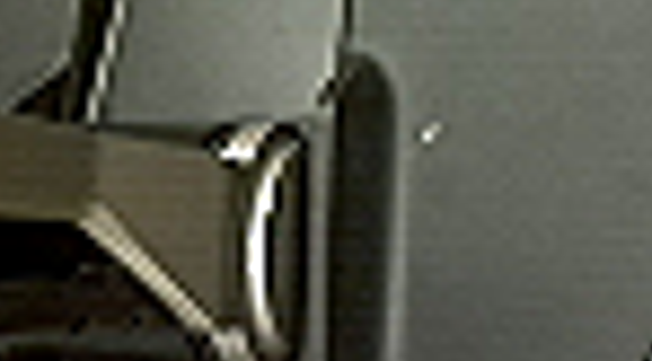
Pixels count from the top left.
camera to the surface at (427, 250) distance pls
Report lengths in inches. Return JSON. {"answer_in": 15.8}
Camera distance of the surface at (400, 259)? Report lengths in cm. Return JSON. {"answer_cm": 40.4}
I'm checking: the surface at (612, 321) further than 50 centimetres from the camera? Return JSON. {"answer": false}
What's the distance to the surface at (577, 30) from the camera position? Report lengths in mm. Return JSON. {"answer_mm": 404}
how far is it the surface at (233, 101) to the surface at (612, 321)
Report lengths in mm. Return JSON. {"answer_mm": 254}
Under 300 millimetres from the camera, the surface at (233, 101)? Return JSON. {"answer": false}
